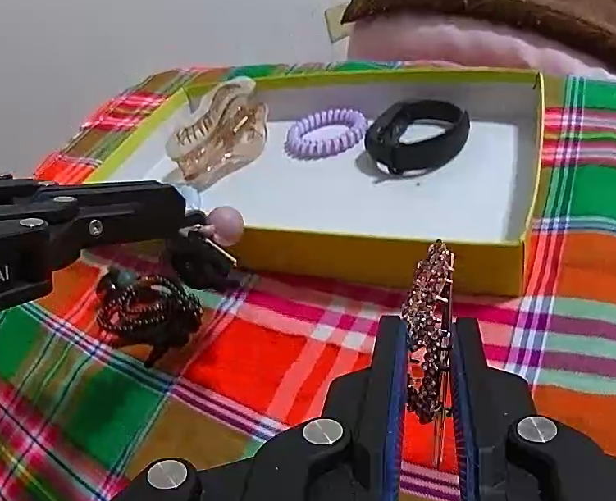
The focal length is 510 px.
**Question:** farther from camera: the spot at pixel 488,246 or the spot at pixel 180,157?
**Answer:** the spot at pixel 180,157

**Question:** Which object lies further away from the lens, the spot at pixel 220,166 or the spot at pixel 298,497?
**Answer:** the spot at pixel 220,166

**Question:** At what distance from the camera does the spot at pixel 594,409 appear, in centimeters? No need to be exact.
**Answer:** about 15 cm

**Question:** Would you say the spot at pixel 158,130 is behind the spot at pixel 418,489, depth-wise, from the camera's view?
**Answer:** yes

